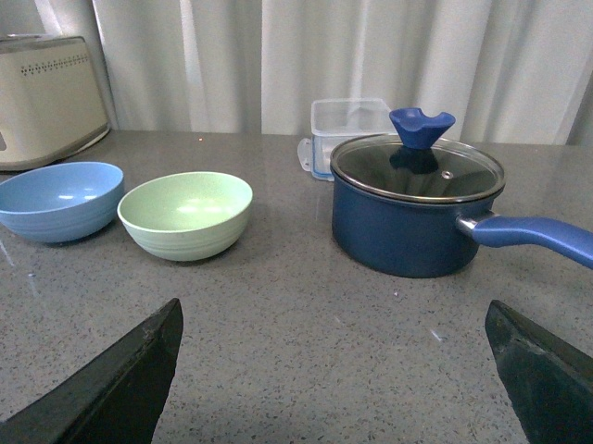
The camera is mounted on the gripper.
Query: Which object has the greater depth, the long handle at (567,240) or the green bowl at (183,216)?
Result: The green bowl is farther.
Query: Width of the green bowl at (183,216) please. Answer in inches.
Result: The green bowl at (183,216): about 4.8 inches.
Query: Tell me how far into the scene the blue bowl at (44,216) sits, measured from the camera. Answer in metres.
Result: Maybe 0.356 metres.
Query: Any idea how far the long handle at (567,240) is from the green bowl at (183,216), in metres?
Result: About 0.364 metres.
